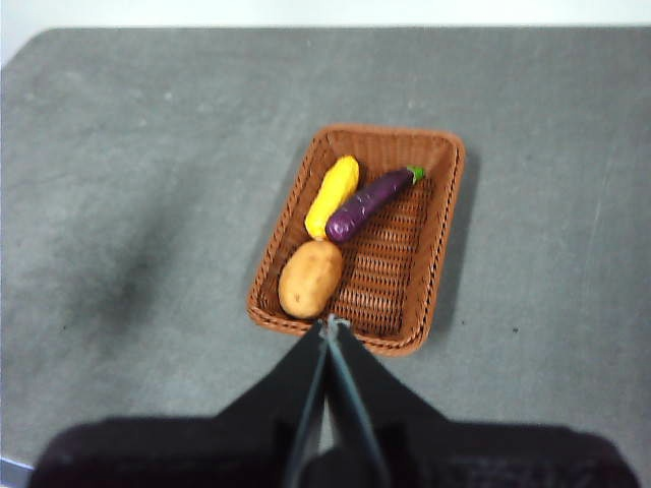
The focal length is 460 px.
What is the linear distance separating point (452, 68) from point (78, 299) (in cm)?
60.5

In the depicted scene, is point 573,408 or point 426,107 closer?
point 573,408

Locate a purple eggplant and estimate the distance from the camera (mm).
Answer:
(368,201), 501 mm

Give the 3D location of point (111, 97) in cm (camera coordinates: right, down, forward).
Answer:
(-37.1, -24.3, 77.0)

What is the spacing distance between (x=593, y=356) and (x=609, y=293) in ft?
0.240

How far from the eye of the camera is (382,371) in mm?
98

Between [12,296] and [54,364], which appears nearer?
[54,364]

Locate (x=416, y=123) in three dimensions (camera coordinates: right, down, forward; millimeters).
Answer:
(115, -166, 639)

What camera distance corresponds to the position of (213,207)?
61.8 cm

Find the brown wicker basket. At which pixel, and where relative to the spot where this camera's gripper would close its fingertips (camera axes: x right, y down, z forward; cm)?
(407, 255), offset (8.4, -1.1, 38.8)

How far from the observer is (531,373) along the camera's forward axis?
17.96 inches

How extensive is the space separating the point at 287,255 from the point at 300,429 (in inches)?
17.01

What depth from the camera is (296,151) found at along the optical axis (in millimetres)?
644

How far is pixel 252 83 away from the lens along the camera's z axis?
73.2 cm

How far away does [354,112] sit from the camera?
66.7cm

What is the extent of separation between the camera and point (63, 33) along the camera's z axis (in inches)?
35.09

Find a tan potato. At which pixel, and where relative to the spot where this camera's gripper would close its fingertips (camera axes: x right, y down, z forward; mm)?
[310,278], offset (-23, 10, 334)

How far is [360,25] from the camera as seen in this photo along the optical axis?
767mm

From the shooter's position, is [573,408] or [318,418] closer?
[318,418]

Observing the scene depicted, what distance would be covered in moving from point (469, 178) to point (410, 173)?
88 millimetres
